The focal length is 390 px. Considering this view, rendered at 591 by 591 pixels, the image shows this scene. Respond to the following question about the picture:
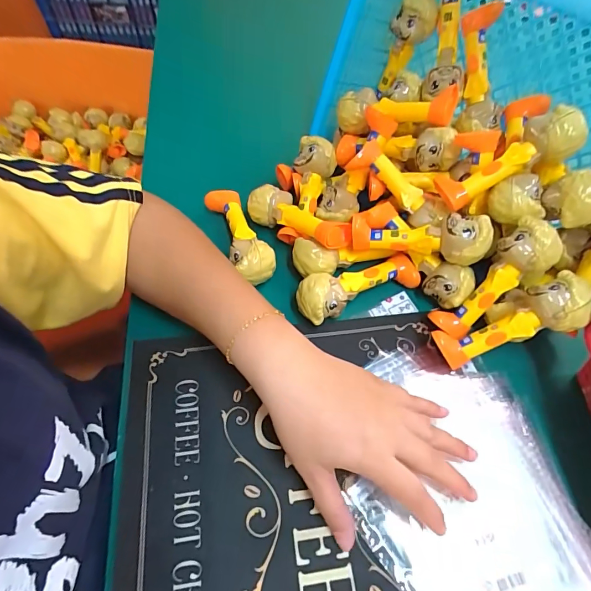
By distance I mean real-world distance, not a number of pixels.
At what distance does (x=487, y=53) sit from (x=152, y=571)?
54.3 centimetres

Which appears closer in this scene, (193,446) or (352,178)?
(193,446)

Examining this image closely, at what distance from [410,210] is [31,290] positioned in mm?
337

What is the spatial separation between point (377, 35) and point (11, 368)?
451 millimetres

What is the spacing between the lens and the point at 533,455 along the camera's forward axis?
1.017 feet

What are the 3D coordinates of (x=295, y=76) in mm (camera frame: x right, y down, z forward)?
(1, -890, 1578)

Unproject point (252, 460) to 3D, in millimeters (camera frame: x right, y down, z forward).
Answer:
(-35, 132, 311)

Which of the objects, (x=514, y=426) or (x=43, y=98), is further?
(x=43, y=98)

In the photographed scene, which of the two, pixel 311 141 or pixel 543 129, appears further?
pixel 311 141

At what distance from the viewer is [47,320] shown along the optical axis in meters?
0.316

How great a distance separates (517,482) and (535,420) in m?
0.061

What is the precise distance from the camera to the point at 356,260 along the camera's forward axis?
403mm

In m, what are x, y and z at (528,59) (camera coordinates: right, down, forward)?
(0.227, -0.230, 0.379)

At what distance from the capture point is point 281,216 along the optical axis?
15.80 inches

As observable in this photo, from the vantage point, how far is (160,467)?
305mm

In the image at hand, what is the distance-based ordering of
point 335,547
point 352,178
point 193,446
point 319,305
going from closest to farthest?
point 335,547 → point 193,446 → point 319,305 → point 352,178

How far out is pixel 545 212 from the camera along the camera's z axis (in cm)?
34.8

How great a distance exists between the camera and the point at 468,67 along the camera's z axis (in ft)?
1.290

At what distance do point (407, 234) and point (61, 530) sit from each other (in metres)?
0.342

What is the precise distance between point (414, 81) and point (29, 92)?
35.59 inches

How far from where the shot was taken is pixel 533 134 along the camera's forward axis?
0.343m

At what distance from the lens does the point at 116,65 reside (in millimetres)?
758

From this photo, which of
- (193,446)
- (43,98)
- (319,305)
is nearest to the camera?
(193,446)
